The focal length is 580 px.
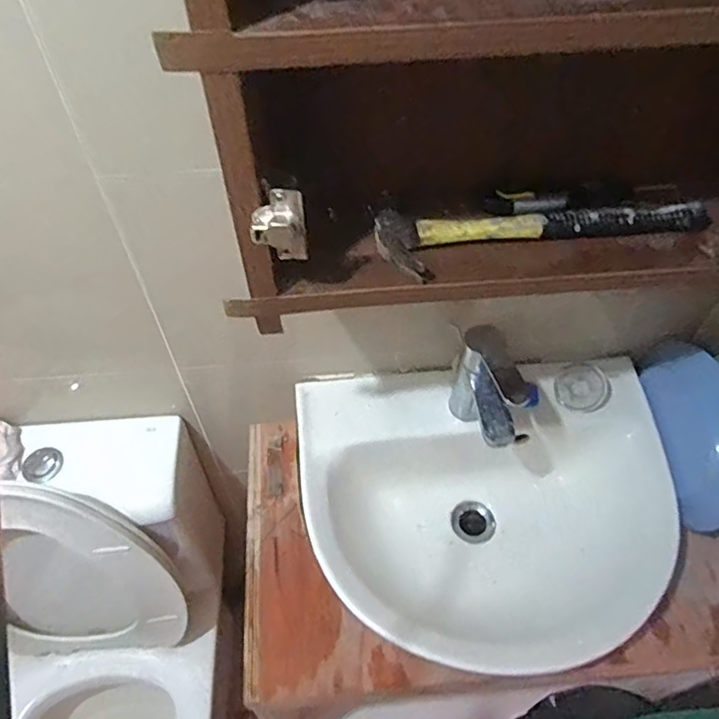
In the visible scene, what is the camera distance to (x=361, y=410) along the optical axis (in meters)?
0.785

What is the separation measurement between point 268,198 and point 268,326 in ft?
0.439

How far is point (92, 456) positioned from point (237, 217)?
0.538 meters

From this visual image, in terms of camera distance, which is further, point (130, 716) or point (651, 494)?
point (130, 716)

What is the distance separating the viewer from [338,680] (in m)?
0.659

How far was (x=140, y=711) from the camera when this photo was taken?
1067mm

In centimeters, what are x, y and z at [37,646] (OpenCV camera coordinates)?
(-50.8, 45.3, 89.4)

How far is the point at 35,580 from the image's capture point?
2.697ft

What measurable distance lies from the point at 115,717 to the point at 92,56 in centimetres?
111.2

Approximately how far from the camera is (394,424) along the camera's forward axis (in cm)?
77.9

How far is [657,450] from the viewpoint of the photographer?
0.752 meters

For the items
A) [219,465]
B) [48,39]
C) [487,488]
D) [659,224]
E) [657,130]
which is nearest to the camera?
[48,39]

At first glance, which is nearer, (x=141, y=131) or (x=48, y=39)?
(x=48, y=39)

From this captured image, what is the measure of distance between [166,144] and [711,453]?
69.1 cm

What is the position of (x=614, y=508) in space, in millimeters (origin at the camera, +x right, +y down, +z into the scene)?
(340, 199, 772)

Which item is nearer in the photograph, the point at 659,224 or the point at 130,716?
the point at 659,224

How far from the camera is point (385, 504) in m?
0.822

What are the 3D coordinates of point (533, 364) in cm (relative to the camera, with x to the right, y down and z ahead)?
(24.7, 0.8, 82.3)

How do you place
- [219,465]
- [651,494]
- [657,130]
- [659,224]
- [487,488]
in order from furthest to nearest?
1. [219,465]
2. [487,488]
3. [651,494]
4. [657,130]
5. [659,224]

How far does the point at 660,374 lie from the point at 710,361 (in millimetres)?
68

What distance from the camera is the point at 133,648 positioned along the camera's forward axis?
0.919 m

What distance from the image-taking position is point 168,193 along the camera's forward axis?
1.874 ft

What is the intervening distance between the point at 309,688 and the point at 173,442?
0.370 metres
